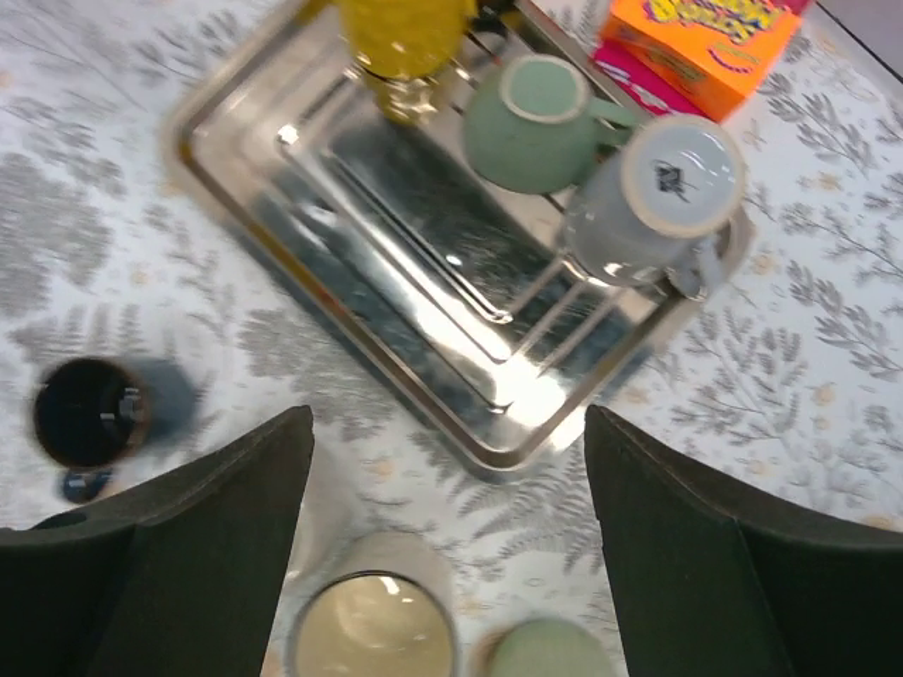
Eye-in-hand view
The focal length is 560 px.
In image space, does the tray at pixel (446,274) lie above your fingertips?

yes

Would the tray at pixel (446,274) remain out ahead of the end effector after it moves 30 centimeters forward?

no

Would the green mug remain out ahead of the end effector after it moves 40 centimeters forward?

no

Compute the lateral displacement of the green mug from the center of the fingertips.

5.1 centimeters right

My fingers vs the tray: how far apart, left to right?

0.3 centimeters left

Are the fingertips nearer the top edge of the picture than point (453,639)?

yes

